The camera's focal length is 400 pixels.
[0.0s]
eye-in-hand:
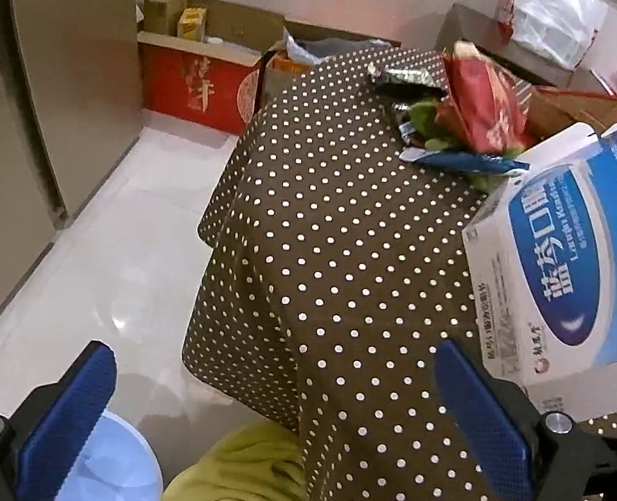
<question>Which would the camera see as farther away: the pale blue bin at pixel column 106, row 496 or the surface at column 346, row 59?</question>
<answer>The pale blue bin at pixel column 106, row 496.</answer>
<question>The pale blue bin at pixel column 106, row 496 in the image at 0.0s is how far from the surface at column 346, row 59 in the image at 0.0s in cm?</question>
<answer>83.7 centimetres.</answer>
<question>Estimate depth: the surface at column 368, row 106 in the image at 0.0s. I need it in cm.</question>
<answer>32.4 centimetres.</answer>
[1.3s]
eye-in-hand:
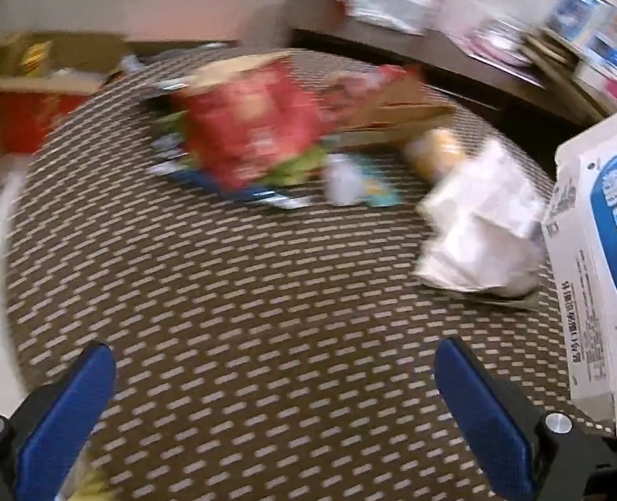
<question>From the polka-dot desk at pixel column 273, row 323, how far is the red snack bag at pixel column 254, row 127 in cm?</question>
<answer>12.9 centimetres.</answer>
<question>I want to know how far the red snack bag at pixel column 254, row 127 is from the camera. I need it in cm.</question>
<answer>25.5 centimetres.</answer>
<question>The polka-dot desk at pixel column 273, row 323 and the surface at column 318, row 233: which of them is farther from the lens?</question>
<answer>The surface at column 318, row 233.</answer>
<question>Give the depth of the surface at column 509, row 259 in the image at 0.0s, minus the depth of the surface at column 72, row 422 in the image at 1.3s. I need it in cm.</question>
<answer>11.7 centimetres.</answer>
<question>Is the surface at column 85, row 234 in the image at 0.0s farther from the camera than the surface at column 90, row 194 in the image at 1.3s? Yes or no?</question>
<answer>Yes.</answer>
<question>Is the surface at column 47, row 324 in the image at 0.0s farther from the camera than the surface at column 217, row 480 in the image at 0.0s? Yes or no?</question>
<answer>Yes.</answer>
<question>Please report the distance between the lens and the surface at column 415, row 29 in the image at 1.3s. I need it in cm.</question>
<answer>95.0 centimetres.</answer>
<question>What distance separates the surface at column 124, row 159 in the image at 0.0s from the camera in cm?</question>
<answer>116.2 centimetres.</answer>
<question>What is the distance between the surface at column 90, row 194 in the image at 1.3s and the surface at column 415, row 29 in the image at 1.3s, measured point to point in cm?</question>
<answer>101.7 centimetres.</answer>
